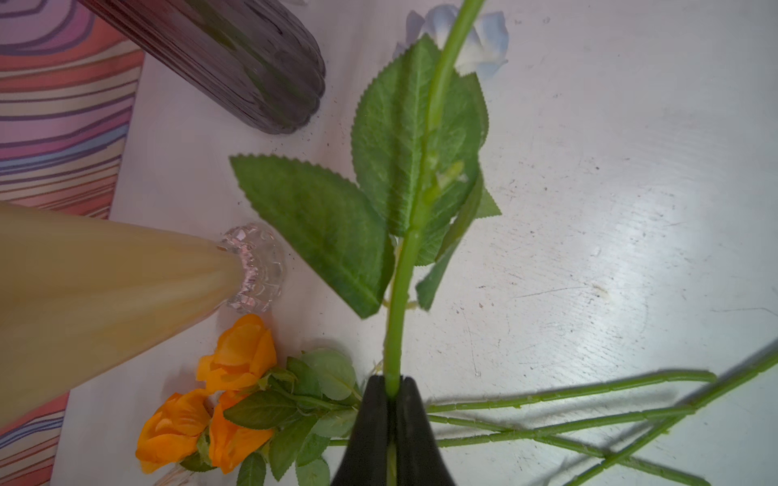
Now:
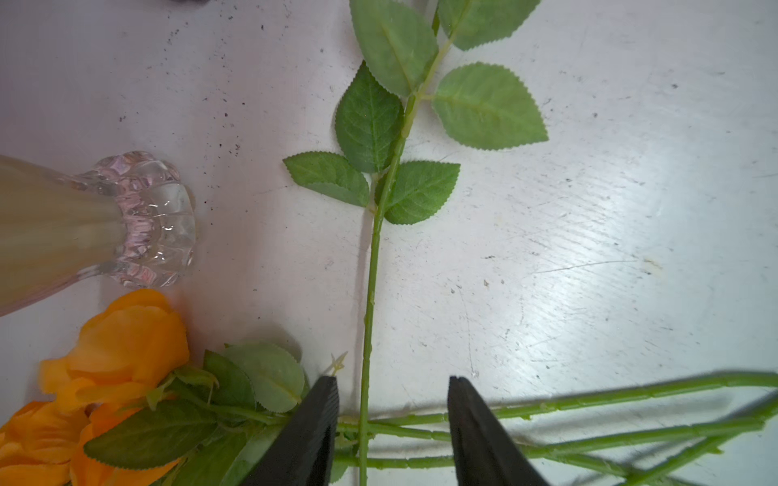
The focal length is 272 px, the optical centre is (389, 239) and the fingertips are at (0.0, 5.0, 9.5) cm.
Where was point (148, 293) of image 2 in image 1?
[253, 316]
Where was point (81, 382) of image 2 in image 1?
[220, 371]
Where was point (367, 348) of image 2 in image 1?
[398, 354]
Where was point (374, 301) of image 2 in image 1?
[403, 320]
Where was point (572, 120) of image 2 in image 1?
[530, 193]
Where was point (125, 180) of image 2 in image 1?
[244, 244]
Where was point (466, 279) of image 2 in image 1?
[466, 303]
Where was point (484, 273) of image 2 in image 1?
[479, 299]
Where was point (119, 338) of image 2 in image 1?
[241, 344]
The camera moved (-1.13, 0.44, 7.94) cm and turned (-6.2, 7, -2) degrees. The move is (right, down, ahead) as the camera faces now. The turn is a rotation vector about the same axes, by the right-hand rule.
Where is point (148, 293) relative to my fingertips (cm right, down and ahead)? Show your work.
Match in image 1: (253, 316)
Lens distortion: small
With the camera's turn undone = (253, 316) rotated by (6.2, -7, 2) degrees = (210, 284)
Parallax in x = 210 - 148 = 62 px
Pixels from centre = 210 - 389 = -179 px
Depth = (focal length * move right - pixels from centre * move ahead) / parallax = (272 * (-1.13) - (-179) * 7.94) / 62 = (-307.36 - (-1421.26)) / 62 = 1113.9 / 62 = 18.0 cm
Right of the camera ≈ -16.0 cm
Down from the camera ≈ 3.3 cm
Offset = (right, down, depth) - fingertips = (-16.0, 3.3, 18.0) - (0.0, 5.0, 9.5) = (-16.0, -1.7, 8.5) cm
If I closed now, would that point be between the fingertips? no
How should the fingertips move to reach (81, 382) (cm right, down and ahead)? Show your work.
Match in image 1: (220, 371)
Lens distortion: small
With the camera's turn undone = (220, 371) rotated by (6.2, -7, 2) degrees = (175, 339)
Parallax in x = 175 - 81 = 94 px
Pixels from centre = 175 - 389 = -214 px
Depth = (focal length * move right - pixels from centre * move ahead) / parallax = (272 * (-1.13) - (-214) * 7.94) / 94 = (-307.36 - (-1699.16)) / 94 = 1391.8 / 94 = 14.8 cm
Right of the camera ≈ -16.8 cm
Down from the camera ≈ 7.3 cm
Offset = (right, down, depth) - fingertips = (-16.8, 7.3, 14.8) - (0.0, 5.0, 9.5) = (-16.8, 2.3, 5.3) cm
If I closed now, would that point be between the fingertips? no
